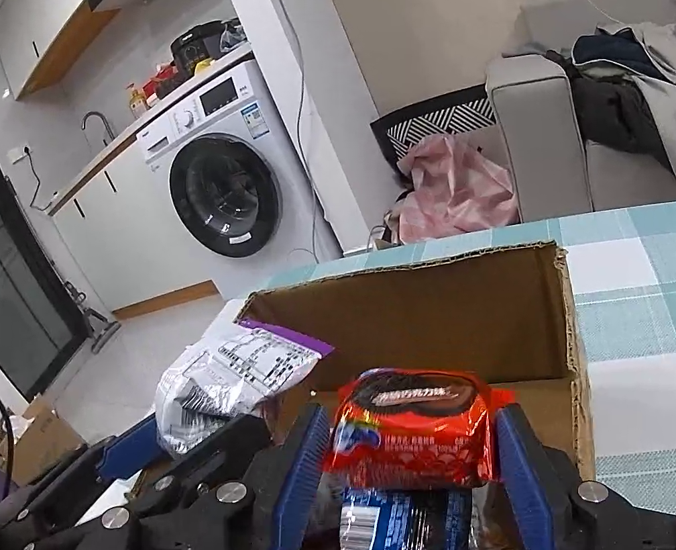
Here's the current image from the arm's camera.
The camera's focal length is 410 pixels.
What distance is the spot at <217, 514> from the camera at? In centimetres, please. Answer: ~6.8 cm
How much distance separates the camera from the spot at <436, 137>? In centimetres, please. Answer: ~160.8 cm
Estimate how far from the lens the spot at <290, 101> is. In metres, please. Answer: ~1.259 m
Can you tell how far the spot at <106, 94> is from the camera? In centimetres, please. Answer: ~213.2 cm
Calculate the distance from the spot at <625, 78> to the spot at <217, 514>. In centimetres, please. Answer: ~113.3 cm
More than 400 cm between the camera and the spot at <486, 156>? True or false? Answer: false
